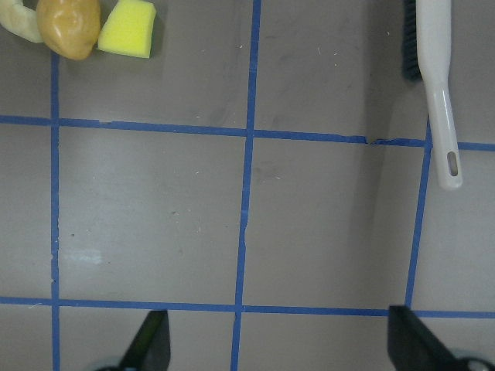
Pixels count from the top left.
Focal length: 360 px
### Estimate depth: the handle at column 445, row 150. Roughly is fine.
39 cm

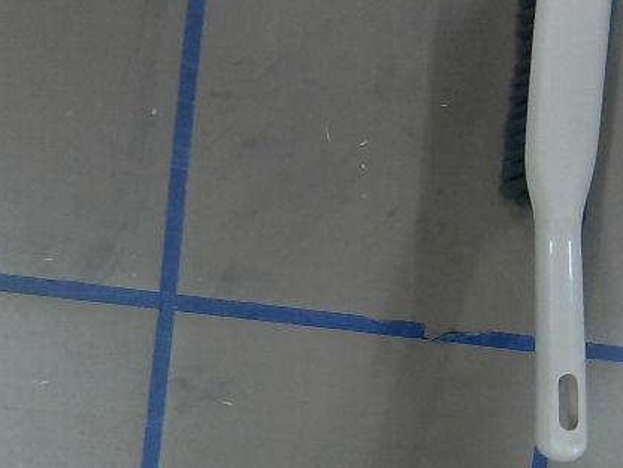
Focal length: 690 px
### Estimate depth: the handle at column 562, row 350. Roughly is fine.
35 cm

